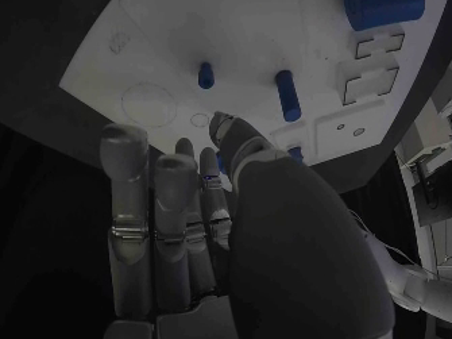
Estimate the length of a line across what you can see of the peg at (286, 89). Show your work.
True size ~ 4.0 cm
Endpoints: (281, 70), (294, 120)
Size in the image = sqrt((294 - 281)**2 + (120 - 70)**2) = 52 px
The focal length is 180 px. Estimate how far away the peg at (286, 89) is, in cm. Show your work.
Depth = focal length * true size / size in the image = 180 * 4.0 / 52 = 13.8 cm
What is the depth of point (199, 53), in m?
0.122
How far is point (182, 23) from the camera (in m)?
0.099
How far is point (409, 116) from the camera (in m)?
0.265
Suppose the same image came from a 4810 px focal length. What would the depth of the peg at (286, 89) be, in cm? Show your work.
Depth = focal length * true size / size in the image = 4810 * 4.0 / 52 = 370.0 cm
